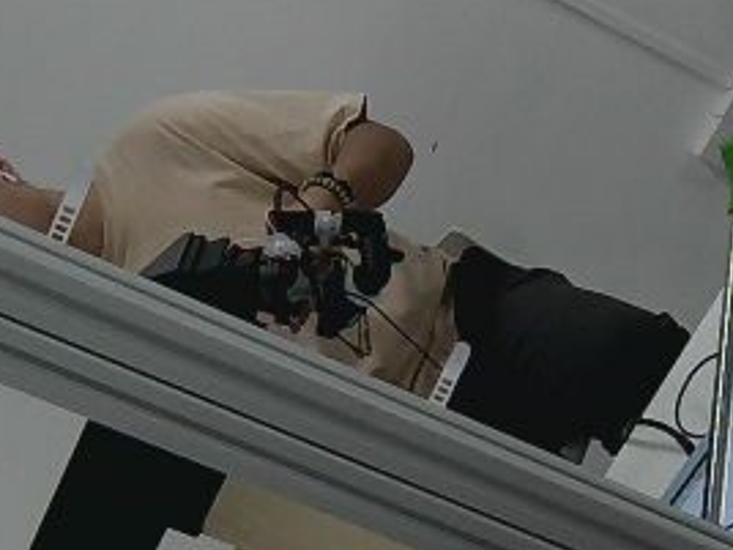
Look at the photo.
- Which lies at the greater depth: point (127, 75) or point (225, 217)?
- point (127, 75)
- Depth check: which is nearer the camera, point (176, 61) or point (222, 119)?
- point (222, 119)
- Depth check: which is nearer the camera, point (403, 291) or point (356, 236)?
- point (356, 236)
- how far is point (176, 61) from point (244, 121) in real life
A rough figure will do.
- 0.7 metres
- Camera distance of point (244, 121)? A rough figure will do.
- 1.8 metres
